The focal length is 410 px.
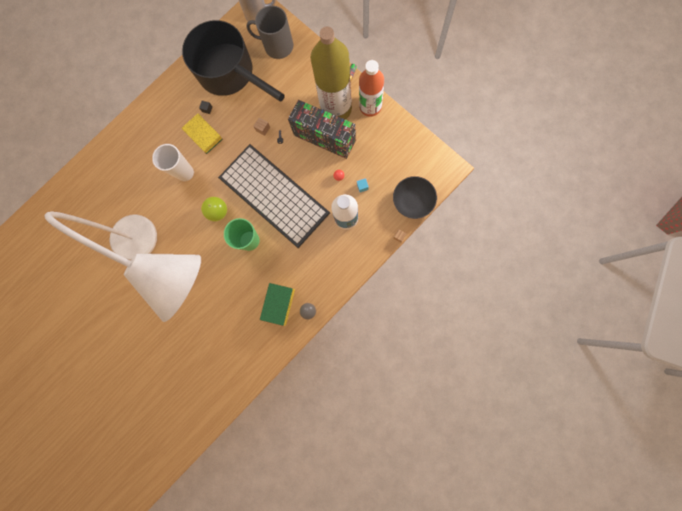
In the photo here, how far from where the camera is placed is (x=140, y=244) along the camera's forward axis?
44.03 inches

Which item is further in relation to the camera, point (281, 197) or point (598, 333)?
point (598, 333)

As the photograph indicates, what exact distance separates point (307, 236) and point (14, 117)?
2039 millimetres

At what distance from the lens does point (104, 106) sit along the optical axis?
7.018 ft

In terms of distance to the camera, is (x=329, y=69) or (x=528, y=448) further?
(x=528, y=448)

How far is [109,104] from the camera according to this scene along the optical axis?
2.14 m

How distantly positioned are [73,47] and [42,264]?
1659mm

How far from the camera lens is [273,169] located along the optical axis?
1135mm

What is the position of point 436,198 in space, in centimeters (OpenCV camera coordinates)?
(24.7, -15.0, 107.8)

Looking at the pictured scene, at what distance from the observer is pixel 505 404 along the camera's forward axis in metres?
1.81

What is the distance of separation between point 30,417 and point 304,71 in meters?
1.19

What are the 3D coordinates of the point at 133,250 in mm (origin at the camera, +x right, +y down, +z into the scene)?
(-559, -13, 1117)

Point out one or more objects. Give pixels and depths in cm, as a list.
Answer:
- sponge (277,304): 105.3 cm
- bottle (371,89): 102.6 cm
- box (322,129): 105.5 cm

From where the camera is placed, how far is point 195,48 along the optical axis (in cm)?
117.0

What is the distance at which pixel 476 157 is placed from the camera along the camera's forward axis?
199.2cm

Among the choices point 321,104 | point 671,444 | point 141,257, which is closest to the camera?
point 141,257

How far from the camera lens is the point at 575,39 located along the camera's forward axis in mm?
2058

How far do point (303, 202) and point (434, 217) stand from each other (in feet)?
3.29
